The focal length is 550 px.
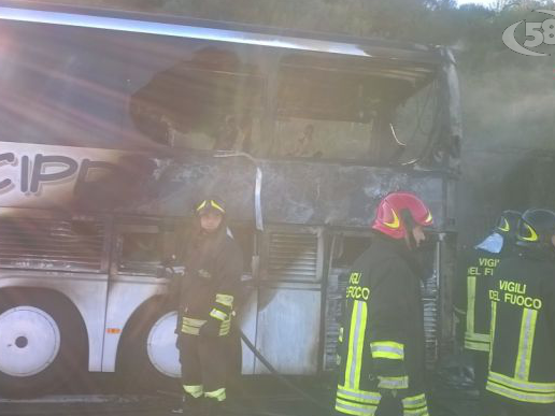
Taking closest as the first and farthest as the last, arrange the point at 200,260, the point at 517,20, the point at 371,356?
the point at 371,356 → the point at 200,260 → the point at 517,20

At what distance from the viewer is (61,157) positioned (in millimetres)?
4842

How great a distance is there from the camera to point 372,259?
3.16 metres

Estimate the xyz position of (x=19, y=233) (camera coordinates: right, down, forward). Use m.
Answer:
(-2.29, 0.23, 4.79)

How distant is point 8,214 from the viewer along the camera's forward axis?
15.6 ft

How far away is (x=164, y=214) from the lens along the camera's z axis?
5.04m

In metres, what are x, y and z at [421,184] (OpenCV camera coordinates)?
(1.41, -0.23, 5.47)

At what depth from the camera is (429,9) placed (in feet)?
62.2

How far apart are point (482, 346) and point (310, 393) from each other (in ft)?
6.14

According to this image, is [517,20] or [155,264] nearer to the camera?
[155,264]

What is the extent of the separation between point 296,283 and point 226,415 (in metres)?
1.35

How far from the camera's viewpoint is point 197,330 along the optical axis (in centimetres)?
457

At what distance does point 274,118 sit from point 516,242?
257 cm

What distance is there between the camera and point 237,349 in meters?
5.22

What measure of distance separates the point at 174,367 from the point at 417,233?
2.87 m

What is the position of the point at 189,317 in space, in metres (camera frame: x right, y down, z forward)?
(-0.73, 0.92, 4.56)

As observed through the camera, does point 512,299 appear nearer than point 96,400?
Yes

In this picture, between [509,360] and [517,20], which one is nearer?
[509,360]

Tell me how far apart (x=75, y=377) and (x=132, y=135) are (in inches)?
92.6

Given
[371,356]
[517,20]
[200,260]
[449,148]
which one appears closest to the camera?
[371,356]

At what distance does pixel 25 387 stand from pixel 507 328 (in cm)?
404

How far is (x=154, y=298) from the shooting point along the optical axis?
198 inches

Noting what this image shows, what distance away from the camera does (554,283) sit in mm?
3325
